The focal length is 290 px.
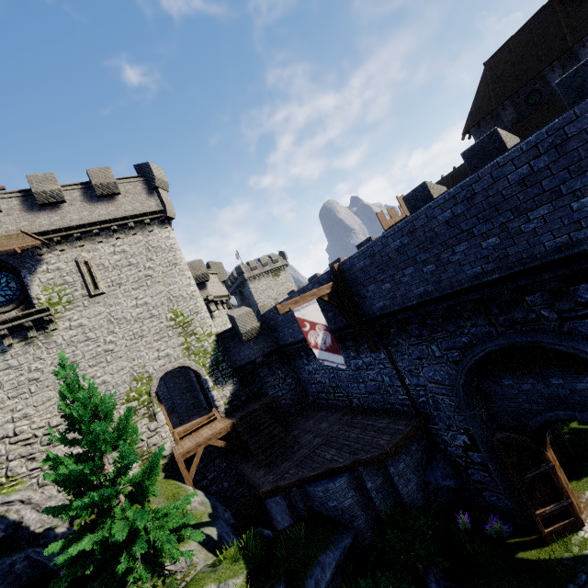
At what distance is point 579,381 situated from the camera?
8.12 metres

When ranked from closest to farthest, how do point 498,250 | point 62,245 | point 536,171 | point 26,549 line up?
point 536,171, point 498,250, point 26,549, point 62,245

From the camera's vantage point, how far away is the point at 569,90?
837 cm

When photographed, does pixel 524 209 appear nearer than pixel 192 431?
Yes

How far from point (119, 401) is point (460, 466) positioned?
17.1 m

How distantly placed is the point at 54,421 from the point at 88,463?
29.2ft

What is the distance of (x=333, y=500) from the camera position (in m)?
10.7

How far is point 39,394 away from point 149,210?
40.1ft

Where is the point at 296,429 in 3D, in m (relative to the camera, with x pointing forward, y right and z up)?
(16.62, 0.13, -7.66)

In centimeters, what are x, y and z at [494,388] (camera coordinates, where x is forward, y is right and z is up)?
(1018, 695, -326)

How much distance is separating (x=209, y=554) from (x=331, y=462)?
5.56 metres

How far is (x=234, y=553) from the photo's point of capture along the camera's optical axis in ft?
30.8

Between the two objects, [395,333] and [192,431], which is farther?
[192,431]

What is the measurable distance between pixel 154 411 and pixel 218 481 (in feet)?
17.7

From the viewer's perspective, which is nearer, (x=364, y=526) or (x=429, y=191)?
(x=364, y=526)

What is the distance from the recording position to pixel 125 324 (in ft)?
58.2

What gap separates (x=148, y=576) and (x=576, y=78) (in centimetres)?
1849

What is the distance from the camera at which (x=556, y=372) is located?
8508 millimetres

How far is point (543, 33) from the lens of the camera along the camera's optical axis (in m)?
25.7

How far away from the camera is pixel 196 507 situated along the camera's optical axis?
1339 centimetres

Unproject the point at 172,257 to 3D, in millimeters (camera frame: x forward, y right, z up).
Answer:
(20031, -8294, 2473)

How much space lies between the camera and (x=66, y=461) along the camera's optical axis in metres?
8.79

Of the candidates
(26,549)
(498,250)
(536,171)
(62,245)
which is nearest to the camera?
(536,171)
